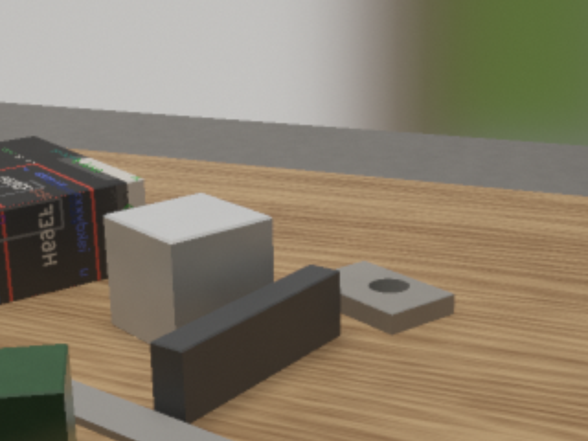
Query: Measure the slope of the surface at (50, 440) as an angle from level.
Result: 90 degrees
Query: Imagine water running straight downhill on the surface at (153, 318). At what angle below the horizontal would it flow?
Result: 90 degrees
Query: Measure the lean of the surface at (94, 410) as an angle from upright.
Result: 89 degrees
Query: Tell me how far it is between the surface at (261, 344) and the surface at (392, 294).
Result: 10 cm
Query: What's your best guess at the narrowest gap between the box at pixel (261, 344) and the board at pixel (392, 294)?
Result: 2 cm
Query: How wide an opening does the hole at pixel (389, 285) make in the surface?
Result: 2 cm
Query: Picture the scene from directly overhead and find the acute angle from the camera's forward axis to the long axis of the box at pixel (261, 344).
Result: 36 degrees
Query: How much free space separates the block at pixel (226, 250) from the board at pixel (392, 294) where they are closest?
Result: 4 cm
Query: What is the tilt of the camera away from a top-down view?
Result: 73 degrees
